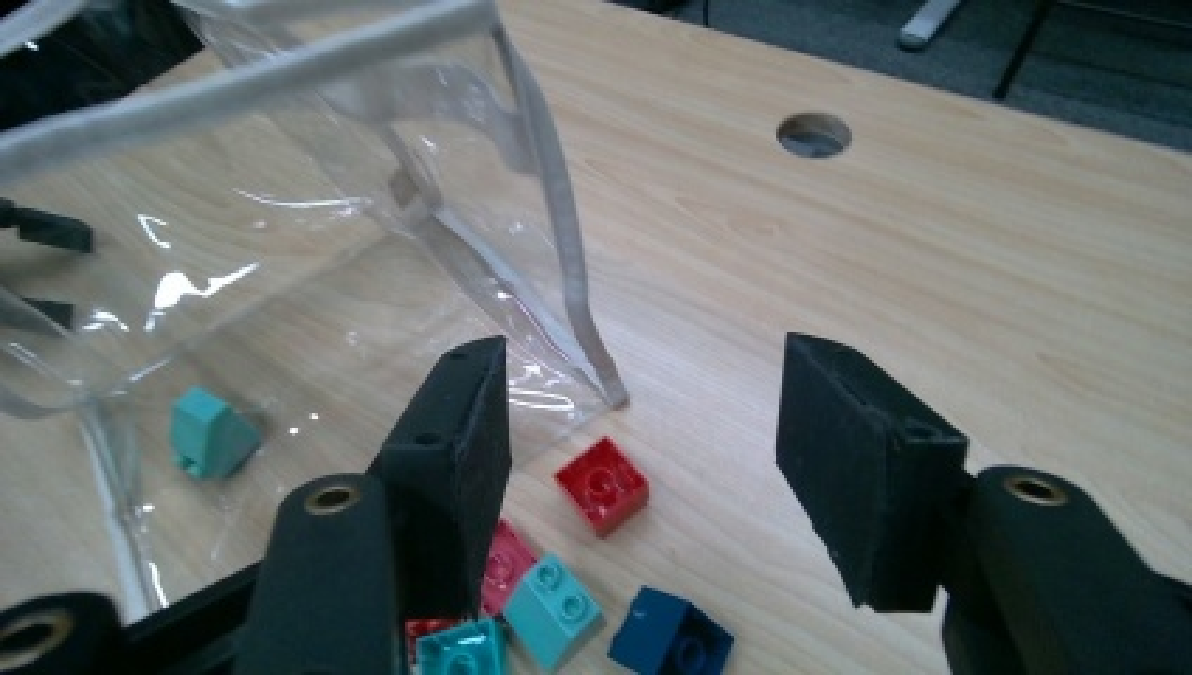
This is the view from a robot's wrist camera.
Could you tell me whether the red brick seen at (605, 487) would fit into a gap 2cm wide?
No

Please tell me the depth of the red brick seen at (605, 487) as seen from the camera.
The estimated depth of the red brick seen at (605, 487) from the camera is 28cm.

